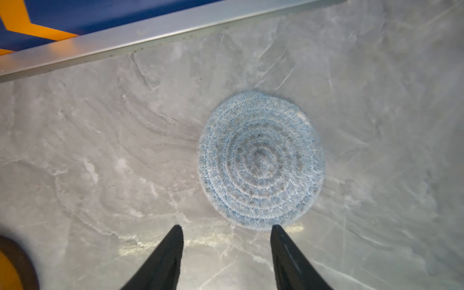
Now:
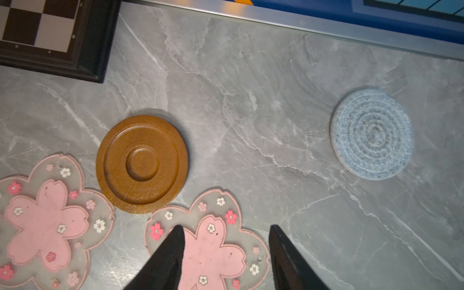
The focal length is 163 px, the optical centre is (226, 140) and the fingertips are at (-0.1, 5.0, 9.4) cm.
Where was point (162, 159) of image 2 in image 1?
out of view
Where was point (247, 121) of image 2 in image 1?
[91, 201]
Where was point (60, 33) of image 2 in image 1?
out of view
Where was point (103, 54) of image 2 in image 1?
out of view
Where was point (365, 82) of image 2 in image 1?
[233, 85]
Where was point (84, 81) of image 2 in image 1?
out of view
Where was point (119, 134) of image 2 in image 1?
out of view
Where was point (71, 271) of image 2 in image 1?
out of view
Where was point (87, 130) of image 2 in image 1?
out of view
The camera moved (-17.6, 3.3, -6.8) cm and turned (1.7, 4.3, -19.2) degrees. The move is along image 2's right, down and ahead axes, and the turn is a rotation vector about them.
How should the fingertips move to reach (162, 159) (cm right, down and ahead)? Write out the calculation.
In image 1: out of view, so can't triangulate
Depth ≈ 19.9 cm
Right of the camera = (x - centre x) · depth / focal length = (162 - 226) · 19.9 / 163 = -7.8 cm
Down from the camera = (y - centre y) · depth / focal length = (159 - 140) · 19.9 / 163 = 2.3 cm
From the fingertips = (right, down, depth) - fingertips = (-7.8, 2.3, 19.9) - (-0.1, 5.0, 9.4) = (-7.7, -2.7, 10.5) cm
Between the fingers? no
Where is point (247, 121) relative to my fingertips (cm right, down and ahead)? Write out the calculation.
In image 1: (91, 201)
Lens distortion: small
Corrected for the turn = (91, 201) rotated by (-1.7, -4.3, 19.2) degrees = (53, 157)
Parallax in x = 53 - 247 = -194 px
Pixels from centre = 53 - 226 = -173 px
Depth = (focal length · move right - pixels from centre · move ahead) / parallax = (163 · (-17.6) - (-173) · (-6.8)) / (-194) = (-2868.8 - 1176.4) / (-194) = -4045.2 / (-194) = 20.9 cm
Right of the camera ≈ 2.7 cm
Down from the camera ≈ -2.2 cm
From the fingertips = (right, down, depth) - fingertips = (2.7, -2.2, 20.9) - (-0.1, 5.0, 9.4) = (2.8, -7.2, 11.5) cm
Between the fingers? no
